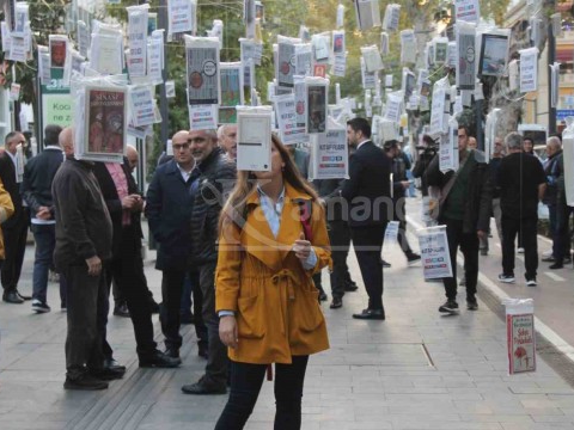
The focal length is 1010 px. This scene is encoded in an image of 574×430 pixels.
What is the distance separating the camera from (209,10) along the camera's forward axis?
2862cm

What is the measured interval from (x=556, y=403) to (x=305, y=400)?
1.77 meters

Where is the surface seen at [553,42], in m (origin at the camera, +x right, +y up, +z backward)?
(4.96, 3.22, -18.63)

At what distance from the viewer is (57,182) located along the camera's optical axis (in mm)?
7415

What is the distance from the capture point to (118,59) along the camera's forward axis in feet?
40.1

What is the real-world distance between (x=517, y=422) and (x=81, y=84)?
3.73 meters

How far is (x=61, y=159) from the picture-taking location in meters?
11.6

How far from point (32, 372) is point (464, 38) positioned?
250 inches

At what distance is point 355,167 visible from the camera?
10.8m

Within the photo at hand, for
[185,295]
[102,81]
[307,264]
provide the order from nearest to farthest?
[307,264], [102,81], [185,295]

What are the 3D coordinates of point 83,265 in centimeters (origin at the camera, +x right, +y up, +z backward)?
(-148, -37, -739)

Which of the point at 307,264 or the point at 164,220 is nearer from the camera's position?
the point at 307,264

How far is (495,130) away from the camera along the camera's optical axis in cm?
2309

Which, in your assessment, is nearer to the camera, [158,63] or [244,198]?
[244,198]

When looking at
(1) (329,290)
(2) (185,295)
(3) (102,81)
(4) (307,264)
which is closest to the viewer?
(4) (307,264)

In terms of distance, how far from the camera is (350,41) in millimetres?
46022

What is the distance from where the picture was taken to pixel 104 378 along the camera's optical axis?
7.92 meters

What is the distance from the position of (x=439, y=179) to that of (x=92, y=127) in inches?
208

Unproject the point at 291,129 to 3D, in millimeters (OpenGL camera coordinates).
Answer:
(43, 871, -10262)

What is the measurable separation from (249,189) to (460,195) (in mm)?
6433

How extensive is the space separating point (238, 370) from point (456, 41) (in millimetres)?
7948

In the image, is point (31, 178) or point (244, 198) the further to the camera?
point (31, 178)

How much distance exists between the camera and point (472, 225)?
10884 mm
